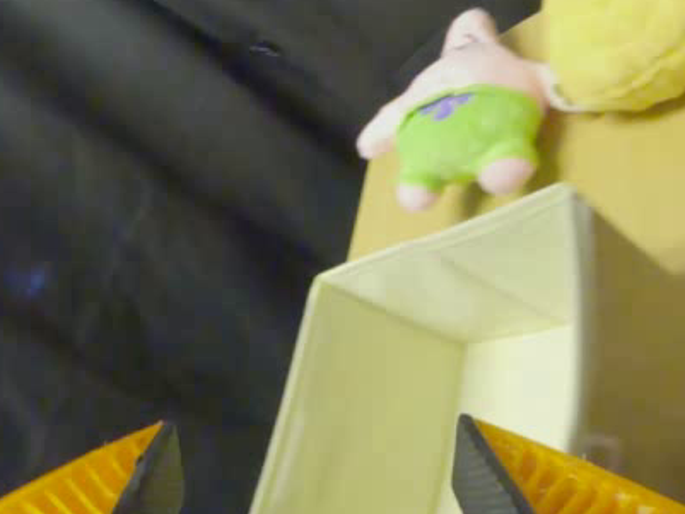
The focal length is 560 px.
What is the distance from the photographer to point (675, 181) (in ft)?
1.178

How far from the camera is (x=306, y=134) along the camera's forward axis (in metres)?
0.874

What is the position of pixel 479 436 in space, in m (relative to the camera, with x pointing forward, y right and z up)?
(0.135, 0.035, -0.053)

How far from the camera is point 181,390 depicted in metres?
0.765

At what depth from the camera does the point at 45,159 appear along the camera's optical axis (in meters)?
0.720

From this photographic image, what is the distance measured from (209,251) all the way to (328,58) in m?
0.395

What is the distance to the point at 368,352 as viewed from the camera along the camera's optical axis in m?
0.356

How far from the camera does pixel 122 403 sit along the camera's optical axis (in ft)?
2.383

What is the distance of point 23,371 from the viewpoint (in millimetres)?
677

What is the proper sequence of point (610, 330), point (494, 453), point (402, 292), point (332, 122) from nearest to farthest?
point (494, 453), point (610, 330), point (402, 292), point (332, 122)

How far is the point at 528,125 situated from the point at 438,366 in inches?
9.55

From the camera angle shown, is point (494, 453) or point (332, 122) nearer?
point (494, 453)

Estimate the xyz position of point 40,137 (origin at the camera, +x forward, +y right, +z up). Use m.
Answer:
(0.716, -0.441, 0.194)

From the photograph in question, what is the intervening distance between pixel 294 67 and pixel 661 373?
2.578 ft

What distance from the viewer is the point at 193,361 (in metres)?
0.776

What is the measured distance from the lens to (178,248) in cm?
78.7

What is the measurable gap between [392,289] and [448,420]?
0.134 m

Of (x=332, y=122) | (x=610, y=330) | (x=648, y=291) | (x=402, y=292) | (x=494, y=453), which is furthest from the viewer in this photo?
(x=332, y=122)

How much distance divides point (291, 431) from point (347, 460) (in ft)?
0.158

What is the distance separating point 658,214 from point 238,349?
0.614m

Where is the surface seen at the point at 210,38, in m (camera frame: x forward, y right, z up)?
(0.811, -0.208, 0.397)

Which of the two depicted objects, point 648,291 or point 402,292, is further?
point 402,292
